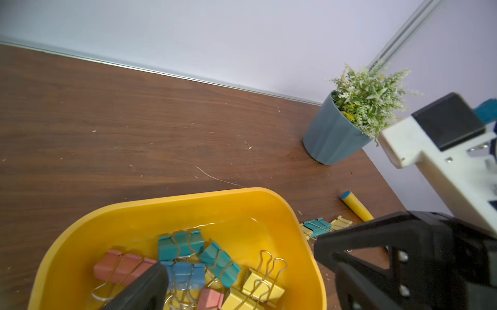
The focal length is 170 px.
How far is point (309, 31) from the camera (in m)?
0.44
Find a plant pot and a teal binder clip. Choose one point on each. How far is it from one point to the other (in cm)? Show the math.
Plant pot: pixel (334, 139), depth ~ 37.5 cm
Teal binder clip: pixel (223, 269), depth ~ 21.7 cm
Offset in the image plane ~ 27.8 cm
Depth offset = 37.5 - 21.7 = 15.8 cm
Straight-line distance = sqrt(offset in the image plane**2 + depth offset**2) = sqrt(27.8**2 + 15.8**2) = 32.0 cm
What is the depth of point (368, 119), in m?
0.33
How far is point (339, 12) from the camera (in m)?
0.42
